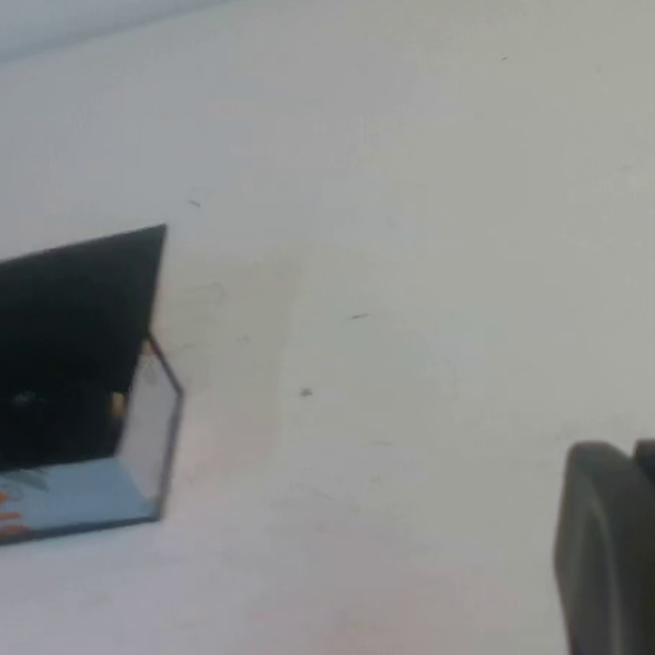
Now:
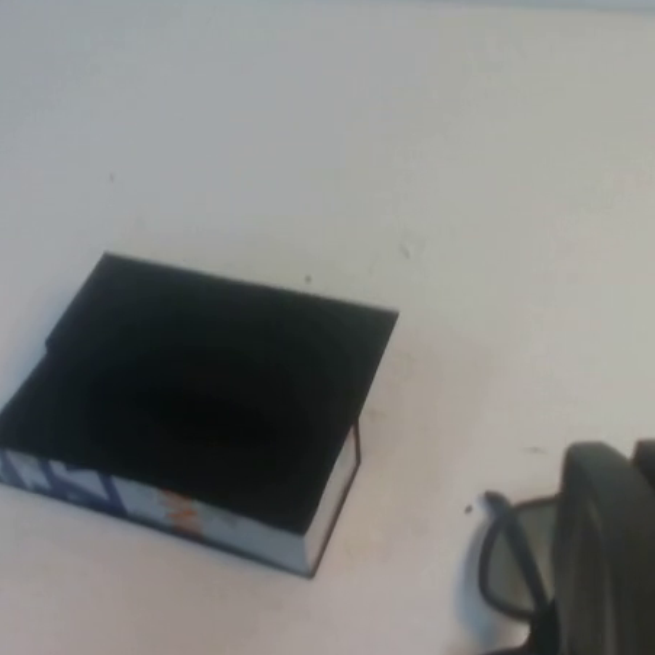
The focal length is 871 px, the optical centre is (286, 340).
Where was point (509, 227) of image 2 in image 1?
[285, 159]
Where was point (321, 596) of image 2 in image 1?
[169, 531]
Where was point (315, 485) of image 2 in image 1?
[117, 409]
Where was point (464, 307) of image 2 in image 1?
[258, 233]
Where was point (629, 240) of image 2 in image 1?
[399, 126]
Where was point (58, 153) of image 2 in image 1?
out of view
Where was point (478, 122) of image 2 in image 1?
[236, 97]
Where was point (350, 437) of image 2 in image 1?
[152, 360]
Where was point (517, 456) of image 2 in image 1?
[341, 328]
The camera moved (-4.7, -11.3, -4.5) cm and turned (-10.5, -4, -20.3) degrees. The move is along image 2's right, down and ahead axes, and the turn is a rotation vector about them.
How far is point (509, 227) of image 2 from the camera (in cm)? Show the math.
Same point in image 1: (285, 159)
Lens distortion: small
With the camera's turn undone = (285, 159) rotated by (10.5, 4, 20.3) degrees = (443, 9)
Shift in y = 9 - 227 = -218 px
Pixels from centre = 9 - 340 = -331 px
Depth = (focal length × move down - pixels from centre × move ahead) / shift = (871 × (-11.3) - (-331) × (-4.5)) / (-218) = (-9842.3 - 1489.5) / (-218) = -11331.8 / (-218) = 52.0 cm
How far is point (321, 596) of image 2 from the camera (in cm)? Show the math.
Same point in image 1: (169, 531)
Lens distortion: small
With the camera's turn undone = (169, 531) rotated by (10.5, 4, 20.3) degrees = (201, 331)
Shift in y = 331 - 596 = -265 px
Pixels from centre = 331 - 340 = -9 px
Depth = (focal length × move down - pixels from centre × move ahead) / shift = (871 × (-11.3) - (-9) × (-4.5)) / (-265) = (-9842.3 - 40.5) / (-265) = -9882.8 / (-265) = 37.3 cm
